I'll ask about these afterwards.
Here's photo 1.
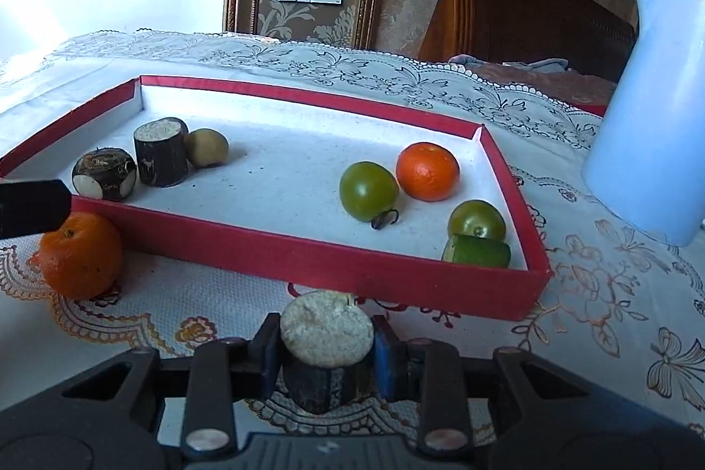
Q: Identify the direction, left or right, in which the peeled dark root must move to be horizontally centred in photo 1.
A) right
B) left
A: A)
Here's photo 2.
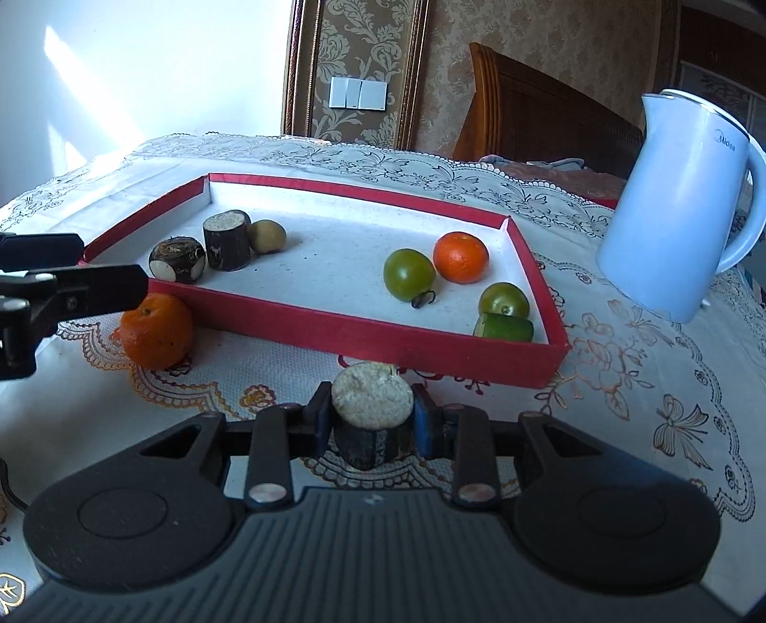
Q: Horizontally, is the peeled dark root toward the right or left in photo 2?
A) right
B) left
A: B)
